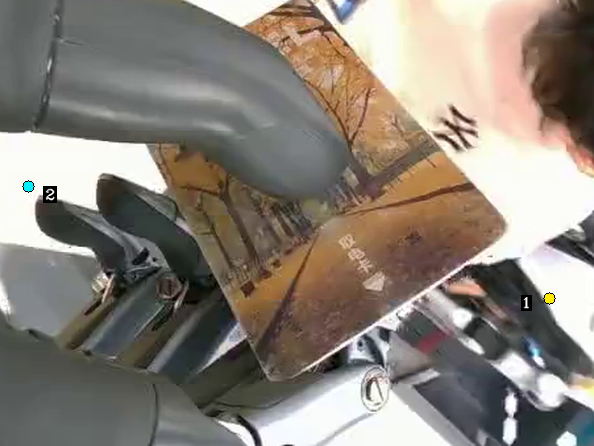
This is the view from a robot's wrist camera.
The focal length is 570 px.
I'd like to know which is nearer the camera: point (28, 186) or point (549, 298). point (28, 186)
